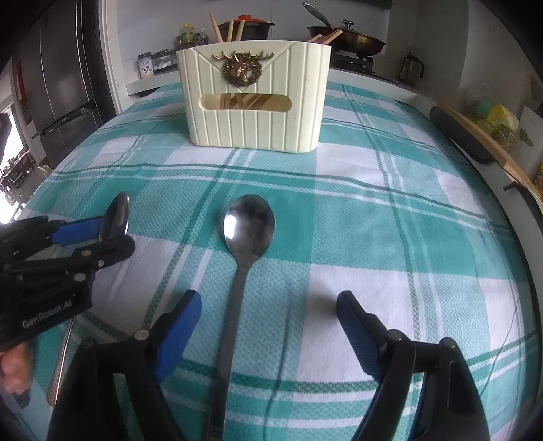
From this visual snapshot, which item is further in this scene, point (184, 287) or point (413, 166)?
point (413, 166)

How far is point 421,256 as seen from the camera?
0.138 meters

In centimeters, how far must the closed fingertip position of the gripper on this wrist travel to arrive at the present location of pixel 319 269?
3.6

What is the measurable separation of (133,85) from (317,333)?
0.932m

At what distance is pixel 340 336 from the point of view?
106mm

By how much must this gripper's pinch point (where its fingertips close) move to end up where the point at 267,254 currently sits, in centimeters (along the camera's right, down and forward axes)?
(-0.1, -2.3, 1.2)

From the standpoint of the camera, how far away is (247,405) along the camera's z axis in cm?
8.2

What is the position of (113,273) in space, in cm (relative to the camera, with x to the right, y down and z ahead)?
(-11.8, 3.0, 12.5)

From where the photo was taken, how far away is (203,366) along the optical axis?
0.310ft

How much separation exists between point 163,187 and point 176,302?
12.2 centimetres

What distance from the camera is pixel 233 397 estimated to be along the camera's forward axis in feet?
0.278

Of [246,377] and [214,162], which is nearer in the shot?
[246,377]

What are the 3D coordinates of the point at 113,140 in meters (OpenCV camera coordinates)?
(-0.285, -0.173, 0.277)

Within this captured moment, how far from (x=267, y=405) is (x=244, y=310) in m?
0.058

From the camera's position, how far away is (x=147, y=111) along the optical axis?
1.197ft

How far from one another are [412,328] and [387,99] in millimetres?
629

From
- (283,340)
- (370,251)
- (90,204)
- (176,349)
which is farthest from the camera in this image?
(90,204)

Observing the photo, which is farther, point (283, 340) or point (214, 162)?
point (214, 162)

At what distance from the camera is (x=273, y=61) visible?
0.140 meters

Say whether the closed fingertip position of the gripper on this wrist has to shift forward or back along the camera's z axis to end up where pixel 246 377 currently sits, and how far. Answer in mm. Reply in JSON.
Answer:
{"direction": "back", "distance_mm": 37}

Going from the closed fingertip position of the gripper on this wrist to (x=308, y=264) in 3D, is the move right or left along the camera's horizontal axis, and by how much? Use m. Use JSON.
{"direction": "right", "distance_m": 0.026}

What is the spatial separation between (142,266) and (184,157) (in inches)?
5.57

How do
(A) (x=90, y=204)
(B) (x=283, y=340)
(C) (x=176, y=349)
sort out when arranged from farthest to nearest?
(A) (x=90, y=204) > (B) (x=283, y=340) > (C) (x=176, y=349)

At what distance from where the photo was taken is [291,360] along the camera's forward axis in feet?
0.324

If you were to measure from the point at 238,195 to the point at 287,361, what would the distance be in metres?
0.134

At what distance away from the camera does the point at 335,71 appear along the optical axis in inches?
17.66

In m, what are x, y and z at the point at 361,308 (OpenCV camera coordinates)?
(0.046, 0.036, 0.090)
